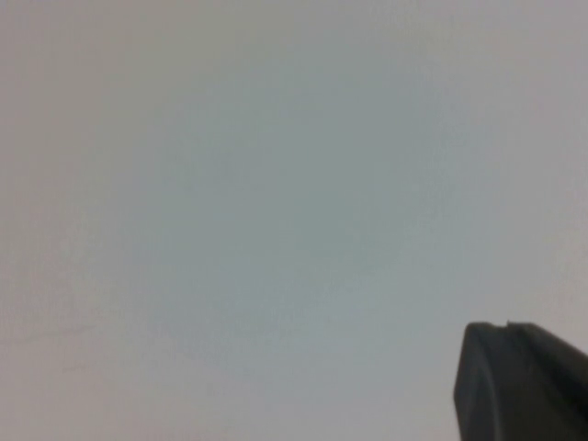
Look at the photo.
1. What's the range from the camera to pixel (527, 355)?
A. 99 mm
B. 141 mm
A.
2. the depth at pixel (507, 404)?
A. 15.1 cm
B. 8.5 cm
B.
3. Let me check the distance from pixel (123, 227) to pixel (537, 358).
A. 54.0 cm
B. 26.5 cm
B.
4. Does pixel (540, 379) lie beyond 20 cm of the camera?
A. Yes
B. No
B.
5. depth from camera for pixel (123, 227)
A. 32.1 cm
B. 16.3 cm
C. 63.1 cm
A.
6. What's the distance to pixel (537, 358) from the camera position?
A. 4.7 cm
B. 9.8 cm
B.
